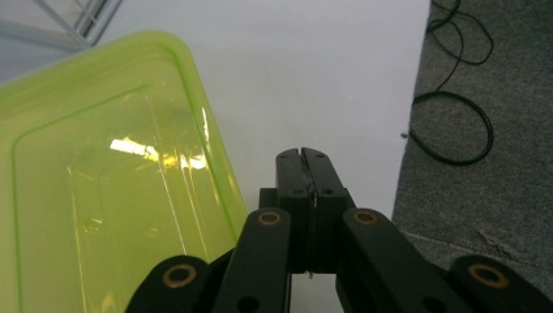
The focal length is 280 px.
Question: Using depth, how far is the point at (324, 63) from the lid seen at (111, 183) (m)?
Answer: A string stretched from the point at (324, 63) to the lid seen at (111, 183) would measure 0.144 m.

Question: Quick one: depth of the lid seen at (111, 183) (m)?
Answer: From where the picture was taken, the lid seen at (111, 183) is about 0.163 m away.

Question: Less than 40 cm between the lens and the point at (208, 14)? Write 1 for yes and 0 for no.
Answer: 1

